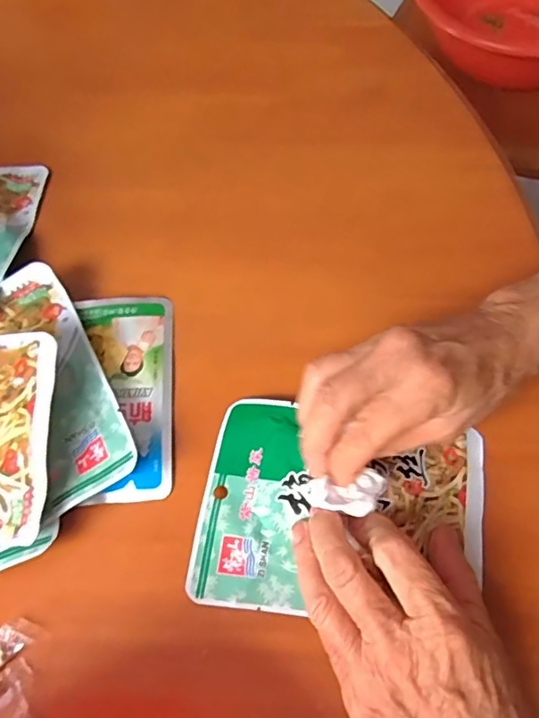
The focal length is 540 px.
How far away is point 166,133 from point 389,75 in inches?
6.95

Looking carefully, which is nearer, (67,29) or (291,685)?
(291,685)

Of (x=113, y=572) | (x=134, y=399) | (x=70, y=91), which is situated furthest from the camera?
(x=70, y=91)

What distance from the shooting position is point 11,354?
12.59 inches

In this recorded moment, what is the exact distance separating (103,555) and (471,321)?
23.2cm

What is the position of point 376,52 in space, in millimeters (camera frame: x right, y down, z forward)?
(87, -244, 425)

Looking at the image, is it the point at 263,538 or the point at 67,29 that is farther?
the point at 67,29

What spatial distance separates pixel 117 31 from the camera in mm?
470

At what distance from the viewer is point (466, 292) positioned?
33.8cm

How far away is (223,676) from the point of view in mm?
274

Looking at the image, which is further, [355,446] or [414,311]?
[414,311]

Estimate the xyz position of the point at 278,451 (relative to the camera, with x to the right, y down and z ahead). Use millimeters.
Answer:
(7, 52, 306)

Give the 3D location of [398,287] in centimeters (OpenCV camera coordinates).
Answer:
(8.6, -4.7, 34.4)

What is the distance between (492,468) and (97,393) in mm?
231

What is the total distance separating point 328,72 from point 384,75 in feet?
0.143

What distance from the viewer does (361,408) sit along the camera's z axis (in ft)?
0.836

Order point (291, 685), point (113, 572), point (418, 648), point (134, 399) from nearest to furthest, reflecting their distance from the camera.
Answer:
point (418, 648) → point (291, 685) → point (113, 572) → point (134, 399)

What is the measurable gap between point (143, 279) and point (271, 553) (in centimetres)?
19.6

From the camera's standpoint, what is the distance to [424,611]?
0.225m

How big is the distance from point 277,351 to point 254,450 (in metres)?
0.064

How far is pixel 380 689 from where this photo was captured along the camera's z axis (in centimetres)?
22.6

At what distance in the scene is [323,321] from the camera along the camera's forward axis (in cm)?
33.8

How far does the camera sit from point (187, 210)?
39.0cm
